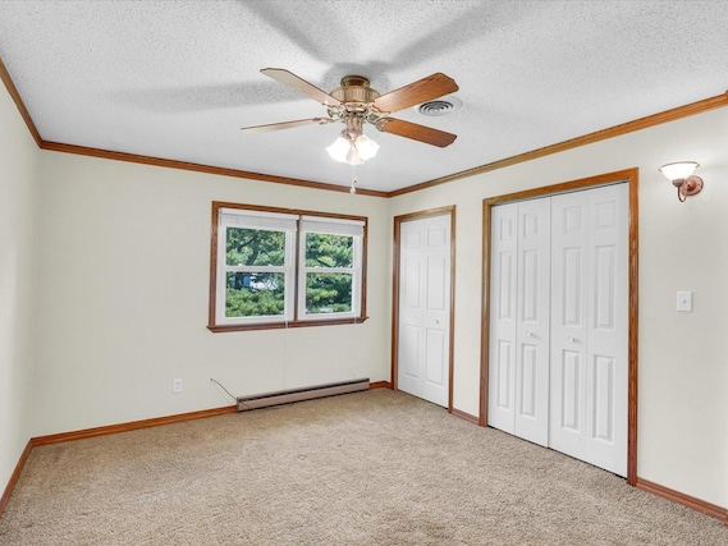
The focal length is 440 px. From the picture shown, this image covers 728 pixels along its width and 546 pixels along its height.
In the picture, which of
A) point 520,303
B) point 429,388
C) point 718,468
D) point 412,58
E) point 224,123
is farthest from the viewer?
point 429,388

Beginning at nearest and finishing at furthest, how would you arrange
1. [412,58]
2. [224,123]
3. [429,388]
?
1. [412,58]
2. [224,123]
3. [429,388]

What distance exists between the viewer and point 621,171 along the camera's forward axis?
2.94 meters

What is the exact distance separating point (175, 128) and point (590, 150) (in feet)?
9.93

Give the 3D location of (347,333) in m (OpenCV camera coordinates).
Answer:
(-0.19, 0.70, 5.07)

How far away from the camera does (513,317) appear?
378 cm

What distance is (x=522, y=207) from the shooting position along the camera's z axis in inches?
147

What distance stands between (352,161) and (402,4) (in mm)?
819

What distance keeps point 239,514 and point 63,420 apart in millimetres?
2059

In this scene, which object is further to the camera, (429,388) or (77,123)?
(429,388)

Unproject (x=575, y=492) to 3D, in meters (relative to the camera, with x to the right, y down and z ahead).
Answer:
(1.35, 1.41, 2.74)

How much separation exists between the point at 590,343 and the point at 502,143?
1.66 metres

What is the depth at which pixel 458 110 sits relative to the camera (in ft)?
8.93

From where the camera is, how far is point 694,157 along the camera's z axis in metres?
2.59

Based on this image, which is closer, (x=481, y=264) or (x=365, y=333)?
(x=481, y=264)

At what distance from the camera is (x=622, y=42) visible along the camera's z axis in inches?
74.9

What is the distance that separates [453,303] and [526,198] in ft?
4.22

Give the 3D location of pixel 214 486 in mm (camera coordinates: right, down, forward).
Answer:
(-962, 1378, 2849)

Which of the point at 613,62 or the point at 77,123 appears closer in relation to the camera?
the point at 613,62

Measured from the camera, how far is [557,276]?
341cm

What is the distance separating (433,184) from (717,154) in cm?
258

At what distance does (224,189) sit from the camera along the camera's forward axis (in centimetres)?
434

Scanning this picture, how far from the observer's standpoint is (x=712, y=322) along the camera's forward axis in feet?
8.12
